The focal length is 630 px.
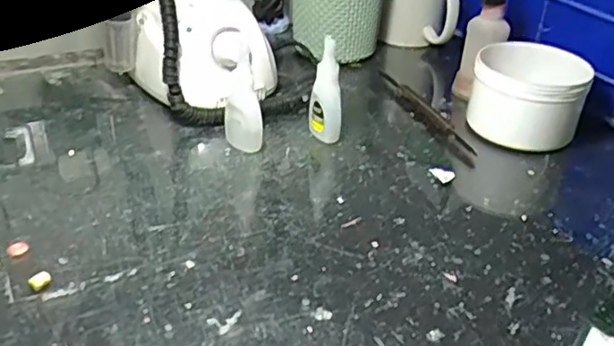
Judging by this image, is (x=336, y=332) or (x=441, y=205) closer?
(x=336, y=332)

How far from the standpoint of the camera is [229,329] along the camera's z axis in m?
0.341

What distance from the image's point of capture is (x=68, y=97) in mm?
553

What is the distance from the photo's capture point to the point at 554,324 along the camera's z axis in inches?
13.93

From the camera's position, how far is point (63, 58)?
0.623m

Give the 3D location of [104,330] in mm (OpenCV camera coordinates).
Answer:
(-108, 83, 335)

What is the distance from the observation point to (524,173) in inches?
19.08

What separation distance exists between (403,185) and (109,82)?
29.2cm

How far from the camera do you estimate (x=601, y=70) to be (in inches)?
21.73

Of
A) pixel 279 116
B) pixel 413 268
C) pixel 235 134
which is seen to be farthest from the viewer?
pixel 279 116

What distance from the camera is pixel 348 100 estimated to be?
22.45 inches

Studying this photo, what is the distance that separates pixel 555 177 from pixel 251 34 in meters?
0.272

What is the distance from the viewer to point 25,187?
44.1 cm

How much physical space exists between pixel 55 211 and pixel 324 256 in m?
0.181

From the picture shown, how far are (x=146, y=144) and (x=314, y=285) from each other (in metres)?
0.203

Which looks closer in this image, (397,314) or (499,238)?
(397,314)

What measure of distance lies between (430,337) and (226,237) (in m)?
0.142

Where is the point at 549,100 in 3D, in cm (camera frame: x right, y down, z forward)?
(18.5, -5.5, 48.1)

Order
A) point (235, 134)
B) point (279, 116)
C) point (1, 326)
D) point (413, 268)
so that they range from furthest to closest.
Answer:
point (279, 116) > point (235, 134) > point (413, 268) > point (1, 326)

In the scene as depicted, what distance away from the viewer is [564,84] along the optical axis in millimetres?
490

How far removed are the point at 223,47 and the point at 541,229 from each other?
0.932ft

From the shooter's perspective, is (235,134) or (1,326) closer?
(1,326)

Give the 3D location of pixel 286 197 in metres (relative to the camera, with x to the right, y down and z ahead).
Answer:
(-0.014, 0.017, 0.447)
